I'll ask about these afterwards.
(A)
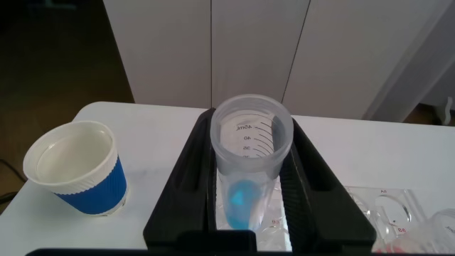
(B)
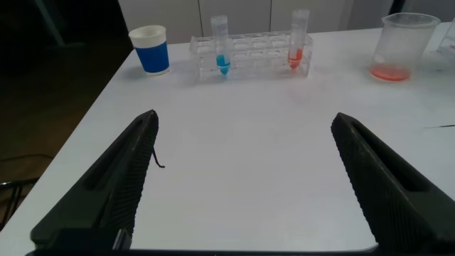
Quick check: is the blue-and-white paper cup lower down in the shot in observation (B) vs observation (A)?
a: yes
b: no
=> b
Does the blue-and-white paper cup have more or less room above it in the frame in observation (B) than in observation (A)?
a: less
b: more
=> a
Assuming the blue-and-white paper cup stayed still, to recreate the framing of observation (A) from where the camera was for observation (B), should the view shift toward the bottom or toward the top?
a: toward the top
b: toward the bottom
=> a
